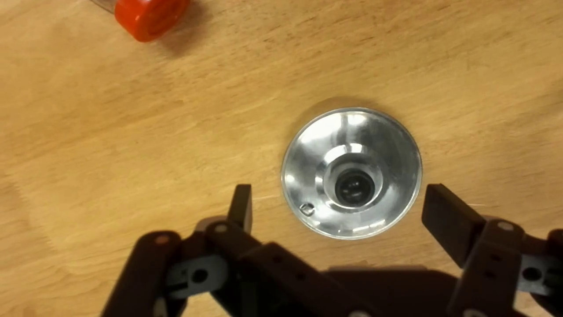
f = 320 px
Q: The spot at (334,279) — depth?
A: Approximately 3.3 inches
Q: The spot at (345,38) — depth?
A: Approximately 8.2 inches
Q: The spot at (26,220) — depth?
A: Approximately 10.2 inches
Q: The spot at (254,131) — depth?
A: Approximately 9.0 inches
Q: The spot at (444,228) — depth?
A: Approximately 5.6 inches
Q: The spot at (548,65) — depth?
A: Approximately 8.1 inches
